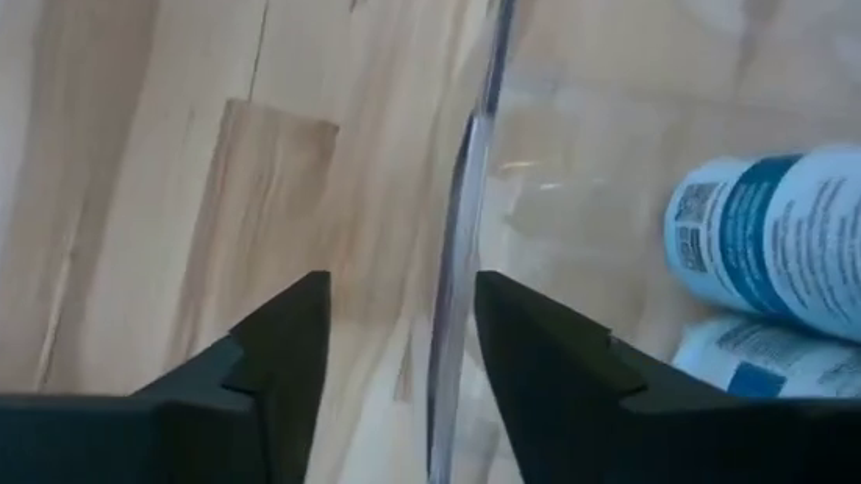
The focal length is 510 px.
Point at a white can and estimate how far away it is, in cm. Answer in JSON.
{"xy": [761, 220], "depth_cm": 15.2}
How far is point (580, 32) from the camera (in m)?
0.200
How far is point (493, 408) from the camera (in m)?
0.200
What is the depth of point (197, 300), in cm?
19.3
